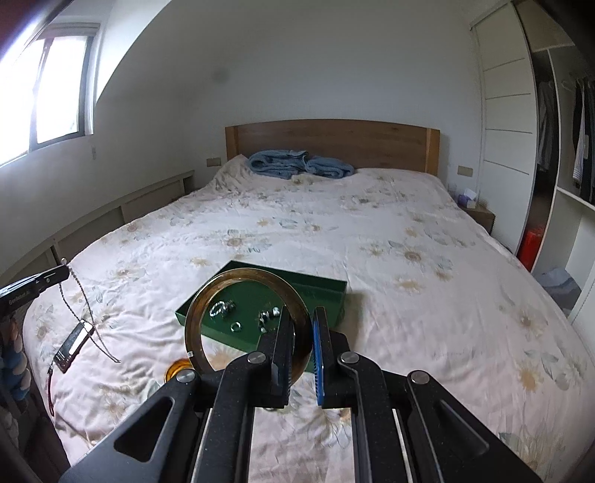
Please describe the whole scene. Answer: A bed with a pale floral cover and a wooden headboard fills most of a bedroom, with a window on the left and an open wardrobe on the right. A green tray holding small shiny metal items sits on the bed, and folded blue fabric lies near the headboard. In front, a dark two-jawed gripper is at a large brass-coloured ring.
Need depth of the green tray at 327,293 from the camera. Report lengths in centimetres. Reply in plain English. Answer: I'd estimate 50.2 cm.
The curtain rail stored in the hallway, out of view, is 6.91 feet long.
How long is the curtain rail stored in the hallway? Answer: 6.91 feet
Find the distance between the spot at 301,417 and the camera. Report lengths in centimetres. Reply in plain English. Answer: The spot at 301,417 sits about 25.7 cm away.
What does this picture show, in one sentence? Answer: A dark gripper at a brass-coloured ring above a floral-covered bed, with a green tray of small metal items behind it.
